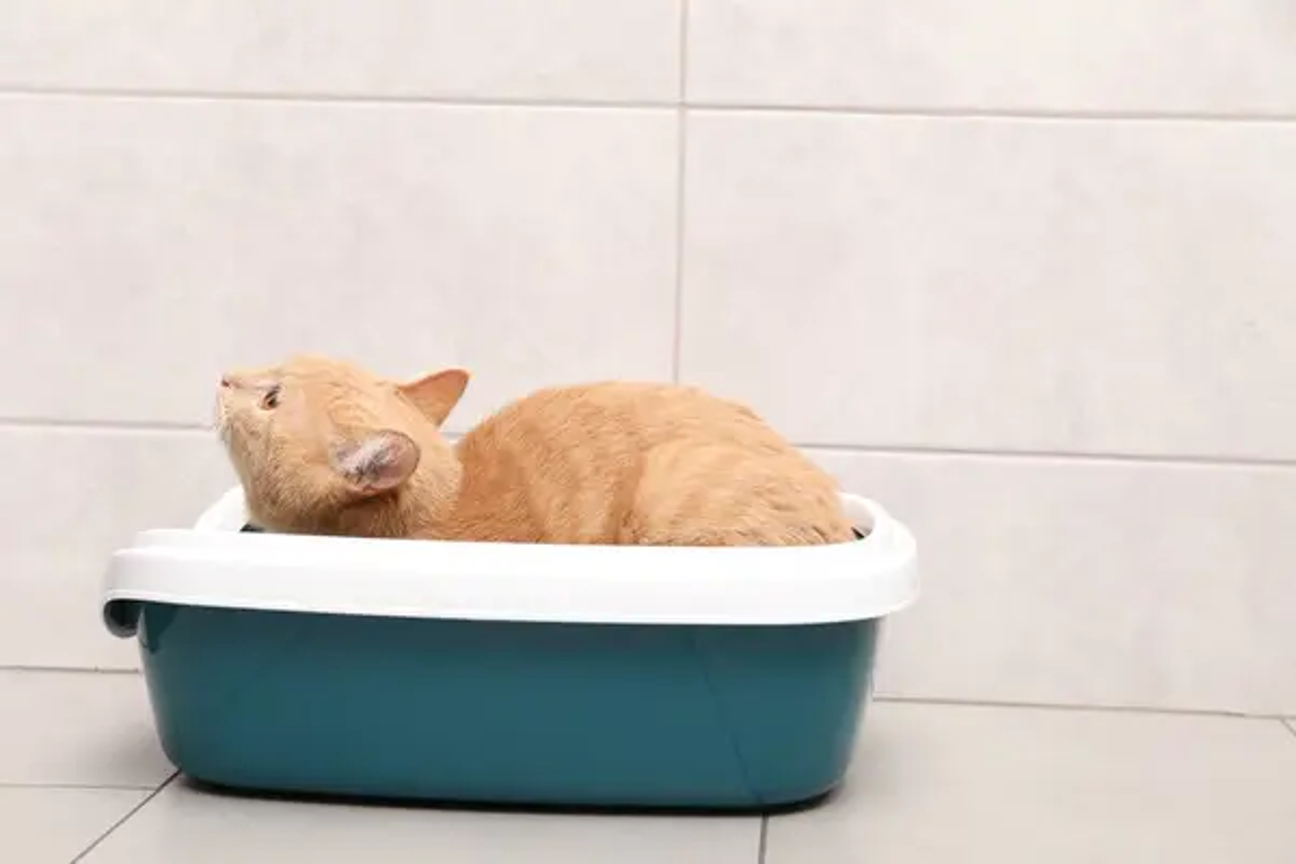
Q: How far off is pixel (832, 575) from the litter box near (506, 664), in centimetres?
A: That's roughly 20.4 centimetres.
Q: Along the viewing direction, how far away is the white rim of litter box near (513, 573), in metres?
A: Close to 1.627 metres.
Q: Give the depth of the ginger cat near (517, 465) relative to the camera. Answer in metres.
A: Estimated at 1.754 metres.
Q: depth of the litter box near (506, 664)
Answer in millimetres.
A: 1645 millimetres, roughly.
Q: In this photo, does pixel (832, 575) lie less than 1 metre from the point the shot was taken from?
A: No
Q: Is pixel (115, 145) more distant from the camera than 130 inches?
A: No
